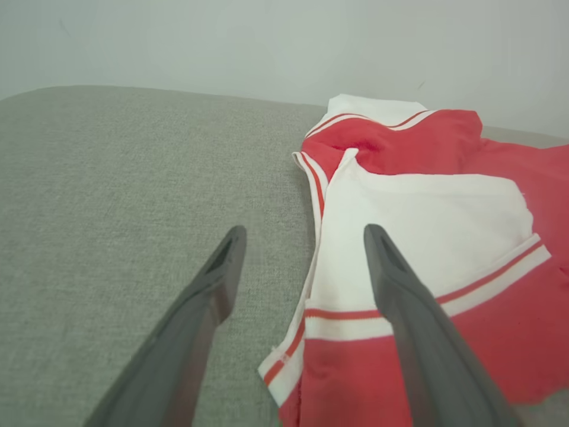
Question: The spot at (105, 335) is how far from the camera? Answer in a sentence.
Answer: I'd estimate 13 cm.

Question: How far off is the spot at (291, 269) from whoever took this picture? Tell me briefly.
Answer: 16 cm or so.

Question: Which of the spot at (306, 96) and the spot at (529, 255) is at the greater distance from the camera? Tell me briefly.
Answer: Farther: the spot at (306, 96)

Question: Is the spot at (301, 69) farther from the camera than the spot at (429, 273), or is it the other way around? Tell me briefly.
Answer: Farther: the spot at (301, 69)

